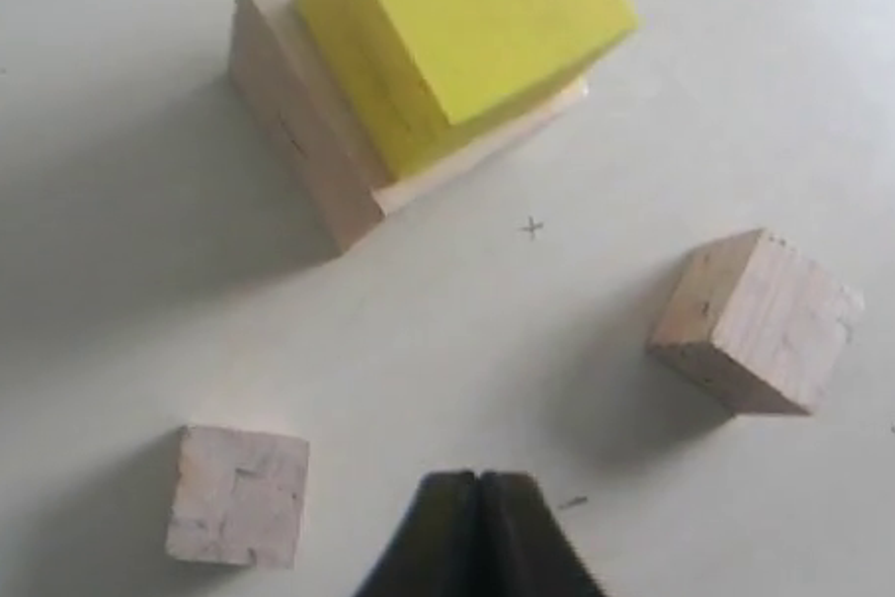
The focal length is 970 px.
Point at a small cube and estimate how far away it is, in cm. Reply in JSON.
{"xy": [759, 321], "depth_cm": 34.8}
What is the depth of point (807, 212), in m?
0.418
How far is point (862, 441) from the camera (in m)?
0.411
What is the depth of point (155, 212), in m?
0.338
